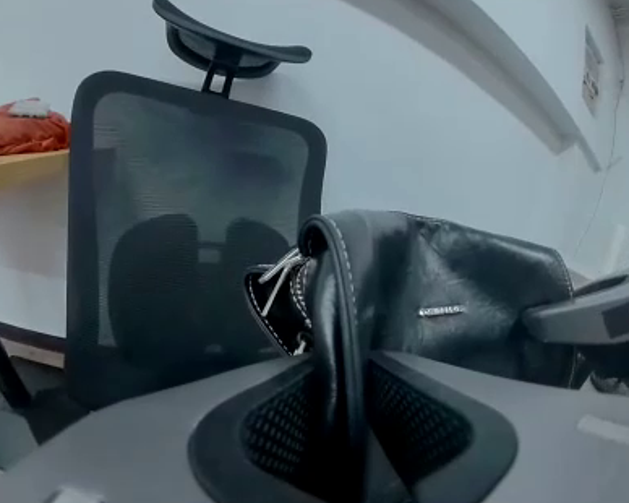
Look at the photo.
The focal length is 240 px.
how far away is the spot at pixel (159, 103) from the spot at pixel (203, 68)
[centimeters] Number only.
16.8
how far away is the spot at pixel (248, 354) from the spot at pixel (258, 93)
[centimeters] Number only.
61.0
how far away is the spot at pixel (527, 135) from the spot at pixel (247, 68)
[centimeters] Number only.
130.5
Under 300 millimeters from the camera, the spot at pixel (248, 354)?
No.
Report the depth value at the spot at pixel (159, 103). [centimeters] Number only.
38.3
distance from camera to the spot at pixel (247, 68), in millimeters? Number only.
511
